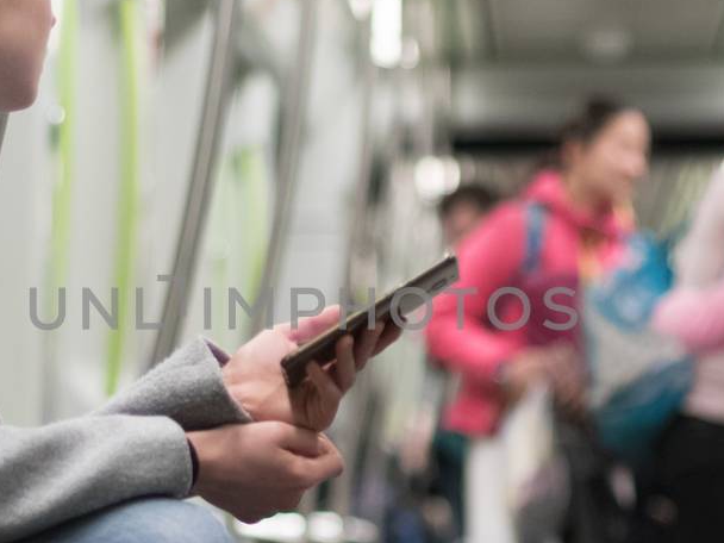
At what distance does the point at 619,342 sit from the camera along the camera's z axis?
435 cm

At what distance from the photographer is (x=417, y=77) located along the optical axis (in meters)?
8.45

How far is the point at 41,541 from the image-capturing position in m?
1.66

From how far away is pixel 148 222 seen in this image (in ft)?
17.0

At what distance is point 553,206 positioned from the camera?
4.71m

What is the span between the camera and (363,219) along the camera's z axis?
4.97 metres

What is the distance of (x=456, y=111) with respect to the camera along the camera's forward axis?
10.2m

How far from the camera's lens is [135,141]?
4.79m

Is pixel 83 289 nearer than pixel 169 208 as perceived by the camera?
Yes

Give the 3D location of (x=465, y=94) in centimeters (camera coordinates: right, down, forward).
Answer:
(51, -88, 1021)

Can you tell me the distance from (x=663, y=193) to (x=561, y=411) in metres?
9.19

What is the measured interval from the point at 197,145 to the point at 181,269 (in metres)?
0.18

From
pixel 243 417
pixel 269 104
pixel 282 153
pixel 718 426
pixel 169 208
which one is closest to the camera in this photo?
pixel 243 417

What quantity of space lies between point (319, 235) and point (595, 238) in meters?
3.35

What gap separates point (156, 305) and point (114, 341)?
18cm

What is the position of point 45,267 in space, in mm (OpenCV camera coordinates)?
(-692, -9, 4450)

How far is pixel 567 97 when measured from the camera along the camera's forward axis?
1024cm

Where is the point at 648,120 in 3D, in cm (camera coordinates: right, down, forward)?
(141, -74, 1013)

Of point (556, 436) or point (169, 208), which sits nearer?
point (556, 436)

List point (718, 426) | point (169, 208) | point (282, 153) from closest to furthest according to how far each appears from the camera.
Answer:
1. point (282, 153)
2. point (718, 426)
3. point (169, 208)

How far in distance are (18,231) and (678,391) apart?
1.48 meters

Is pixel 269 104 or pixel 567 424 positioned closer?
pixel 567 424

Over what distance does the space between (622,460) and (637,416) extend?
157mm
